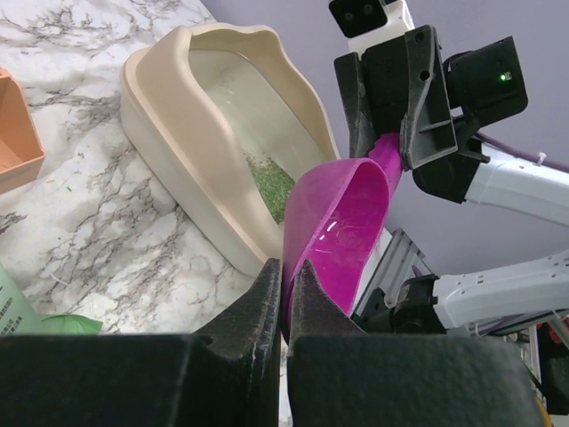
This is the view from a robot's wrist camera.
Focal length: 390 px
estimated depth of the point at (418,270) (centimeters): 83.3
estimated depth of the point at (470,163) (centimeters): 38.5
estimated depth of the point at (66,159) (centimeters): 46.0
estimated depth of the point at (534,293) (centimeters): 44.6
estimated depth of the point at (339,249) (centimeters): 20.2
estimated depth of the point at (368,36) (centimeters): 33.0
